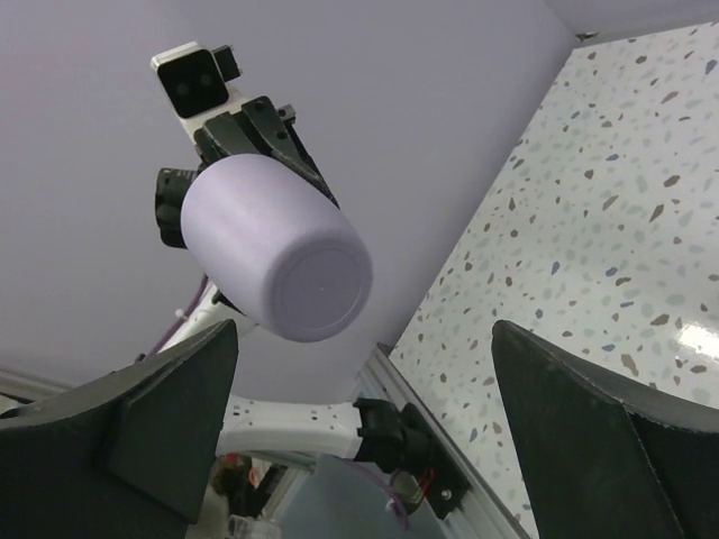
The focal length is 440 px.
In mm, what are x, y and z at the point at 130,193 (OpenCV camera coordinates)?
(-378, -132, 698)

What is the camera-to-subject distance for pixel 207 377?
0.120 meters

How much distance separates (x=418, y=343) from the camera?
0.847 meters

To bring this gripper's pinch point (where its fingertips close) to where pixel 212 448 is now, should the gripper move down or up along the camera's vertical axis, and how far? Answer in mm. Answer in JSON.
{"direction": "down", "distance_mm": 31}

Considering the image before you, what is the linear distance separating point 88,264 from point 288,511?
0.666 metres

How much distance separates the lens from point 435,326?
32.50 inches

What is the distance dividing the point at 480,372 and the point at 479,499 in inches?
7.11

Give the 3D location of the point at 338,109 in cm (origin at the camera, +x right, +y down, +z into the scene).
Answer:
(-5.1, -28.8, 76.0)

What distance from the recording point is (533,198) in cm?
75.1

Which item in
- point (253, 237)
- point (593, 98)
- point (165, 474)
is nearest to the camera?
point (165, 474)

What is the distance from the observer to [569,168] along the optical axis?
28.04 inches

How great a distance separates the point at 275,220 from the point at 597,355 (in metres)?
0.496

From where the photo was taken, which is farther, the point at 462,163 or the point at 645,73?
the point at 462,163

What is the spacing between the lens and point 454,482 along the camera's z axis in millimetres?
626

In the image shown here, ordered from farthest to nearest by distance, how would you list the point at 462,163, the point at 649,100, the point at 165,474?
the point at 462,163 → the point at 649,100 → the point at 165,474

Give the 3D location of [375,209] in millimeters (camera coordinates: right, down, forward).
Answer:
(14, -127, 843)

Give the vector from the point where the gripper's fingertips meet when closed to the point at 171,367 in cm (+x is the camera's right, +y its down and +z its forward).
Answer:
(-4.3, 0.3, -5.0)

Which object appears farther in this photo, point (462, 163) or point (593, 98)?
point (462, 163)

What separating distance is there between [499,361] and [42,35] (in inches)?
29.94

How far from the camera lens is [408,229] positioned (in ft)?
2.886

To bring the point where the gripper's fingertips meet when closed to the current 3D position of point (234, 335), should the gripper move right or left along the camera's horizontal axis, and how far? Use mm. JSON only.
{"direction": "left", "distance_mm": 43}

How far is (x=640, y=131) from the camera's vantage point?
0.624 meters

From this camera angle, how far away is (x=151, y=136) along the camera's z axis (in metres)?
0.681

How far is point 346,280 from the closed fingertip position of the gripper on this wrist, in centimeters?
4.2

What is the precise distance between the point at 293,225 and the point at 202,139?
6.89 inches

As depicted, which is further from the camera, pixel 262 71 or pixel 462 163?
pixel 462 163

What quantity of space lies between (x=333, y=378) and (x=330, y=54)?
0.625m
